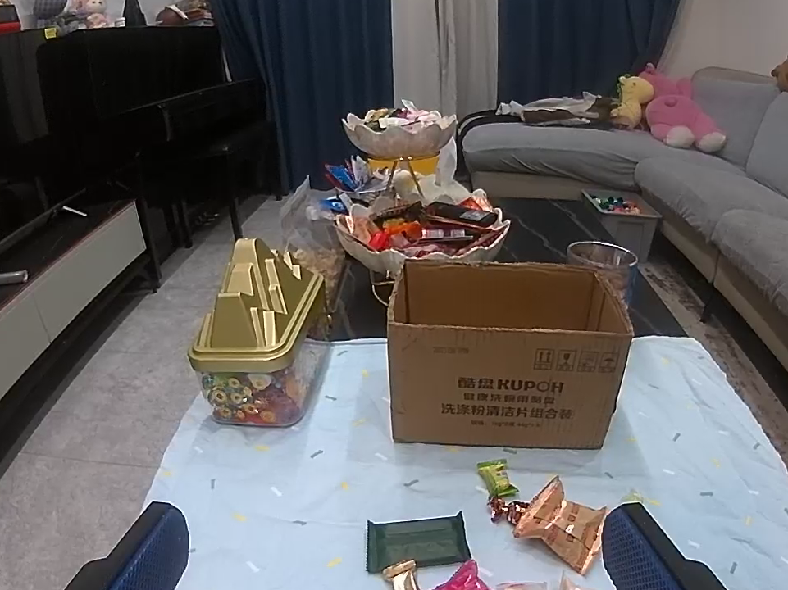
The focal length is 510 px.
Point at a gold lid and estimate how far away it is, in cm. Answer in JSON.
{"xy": [266, 297], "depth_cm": 54.6}
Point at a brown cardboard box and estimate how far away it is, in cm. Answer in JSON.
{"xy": [498, 356], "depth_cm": 45.7}
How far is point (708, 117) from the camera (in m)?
1.929
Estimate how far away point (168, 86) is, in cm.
199.7
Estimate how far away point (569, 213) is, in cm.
116.5
